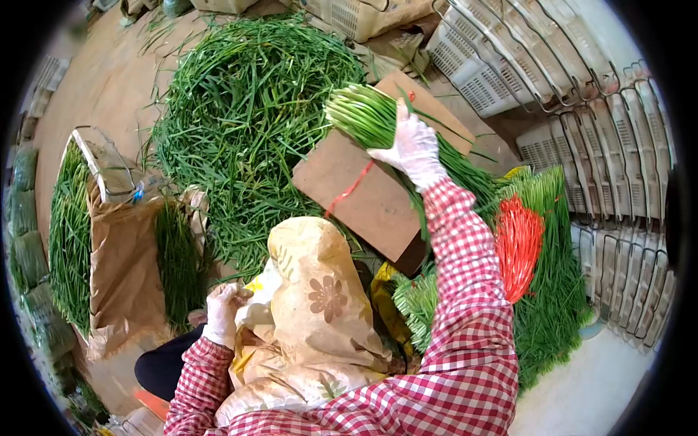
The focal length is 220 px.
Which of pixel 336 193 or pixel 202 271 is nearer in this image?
pixel 336 193

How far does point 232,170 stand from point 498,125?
117.2 cm

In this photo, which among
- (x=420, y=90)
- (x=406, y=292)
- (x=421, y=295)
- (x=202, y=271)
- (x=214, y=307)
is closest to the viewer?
(x=214, y=307)

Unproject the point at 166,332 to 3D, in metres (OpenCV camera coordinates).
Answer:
(-0.713, 0.453, 0.604)

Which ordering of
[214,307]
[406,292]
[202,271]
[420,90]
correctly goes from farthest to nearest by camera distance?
[202,271]
[406,292]
[420,90]
[214,307]

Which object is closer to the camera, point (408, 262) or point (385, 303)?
point (408, 262)

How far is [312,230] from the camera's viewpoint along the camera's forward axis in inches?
11.96

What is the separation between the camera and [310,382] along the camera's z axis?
223 millimetres

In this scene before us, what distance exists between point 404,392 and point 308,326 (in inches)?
5.62

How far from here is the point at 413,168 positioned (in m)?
0.336

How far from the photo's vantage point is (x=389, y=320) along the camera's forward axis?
2.352ft

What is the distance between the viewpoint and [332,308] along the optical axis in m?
0.271

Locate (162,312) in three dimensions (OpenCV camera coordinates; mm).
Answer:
(-706, 359, 601)

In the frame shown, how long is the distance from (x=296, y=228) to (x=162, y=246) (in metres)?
0.608

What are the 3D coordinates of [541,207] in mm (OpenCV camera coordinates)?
(694, -44, 544)

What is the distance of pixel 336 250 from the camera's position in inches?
12.66

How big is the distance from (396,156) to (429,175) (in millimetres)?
65

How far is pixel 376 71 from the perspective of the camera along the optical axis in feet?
2.112

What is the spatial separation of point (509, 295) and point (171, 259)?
1046 mm

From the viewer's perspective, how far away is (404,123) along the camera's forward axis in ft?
1.119

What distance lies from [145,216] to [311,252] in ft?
1.968

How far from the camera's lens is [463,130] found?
44.6cm

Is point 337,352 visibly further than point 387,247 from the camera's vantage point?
No
